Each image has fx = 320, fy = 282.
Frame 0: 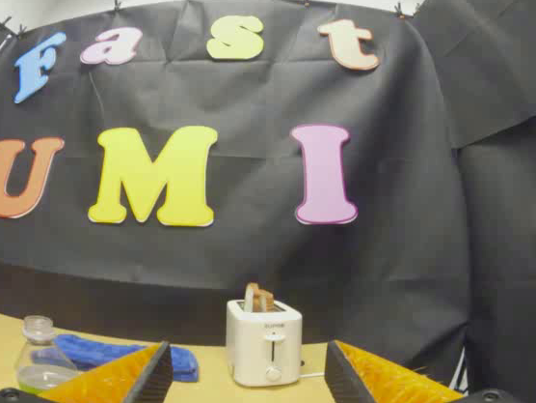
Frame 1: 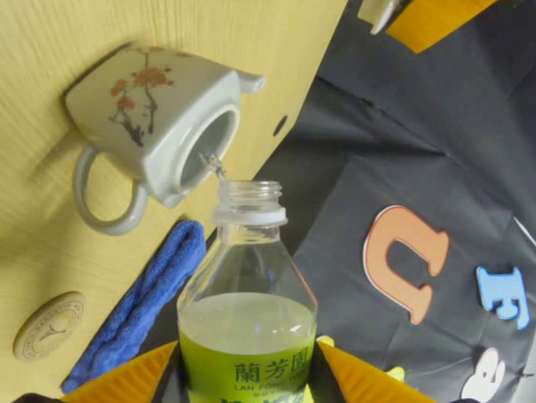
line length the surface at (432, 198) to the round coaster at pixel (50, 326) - 1.140 m
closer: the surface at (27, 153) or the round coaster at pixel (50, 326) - the surface at (27, 153)
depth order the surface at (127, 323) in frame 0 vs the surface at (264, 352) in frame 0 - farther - the surface at (127, 323) in frame 0
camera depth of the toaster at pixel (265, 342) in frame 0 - 0.495 m
